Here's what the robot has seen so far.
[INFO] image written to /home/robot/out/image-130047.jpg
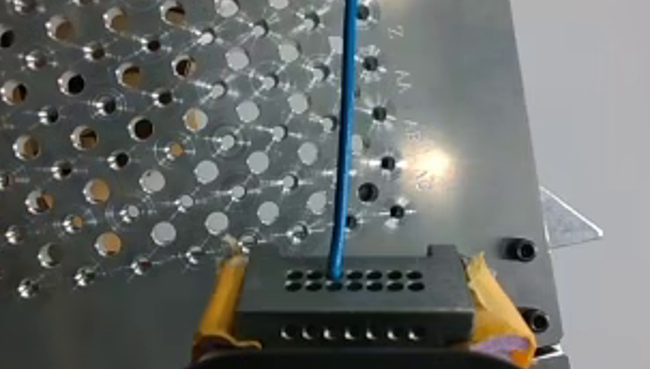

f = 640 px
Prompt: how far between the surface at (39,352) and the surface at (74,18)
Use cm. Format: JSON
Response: {"value_cm": 12.2}

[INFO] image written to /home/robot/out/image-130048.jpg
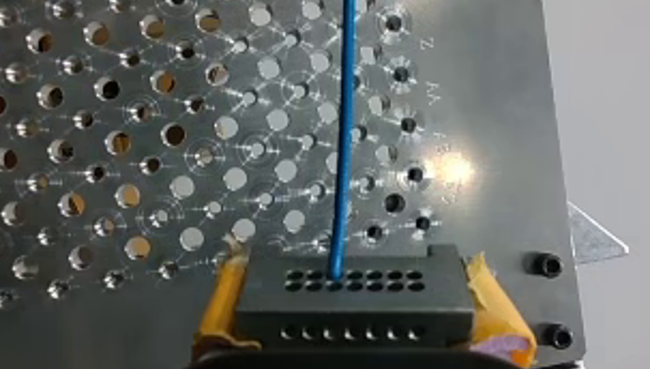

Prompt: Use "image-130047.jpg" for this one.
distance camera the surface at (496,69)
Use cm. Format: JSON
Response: {"value_cm": 26.1}

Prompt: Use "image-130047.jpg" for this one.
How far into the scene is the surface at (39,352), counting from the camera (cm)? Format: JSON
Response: {"value_cm": 24.0}

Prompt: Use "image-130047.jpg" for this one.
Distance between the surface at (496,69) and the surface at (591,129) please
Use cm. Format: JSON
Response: {"value_cm": 6.0}

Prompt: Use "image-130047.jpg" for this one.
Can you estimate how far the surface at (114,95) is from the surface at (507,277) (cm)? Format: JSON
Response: {"value_cm": 17.0}

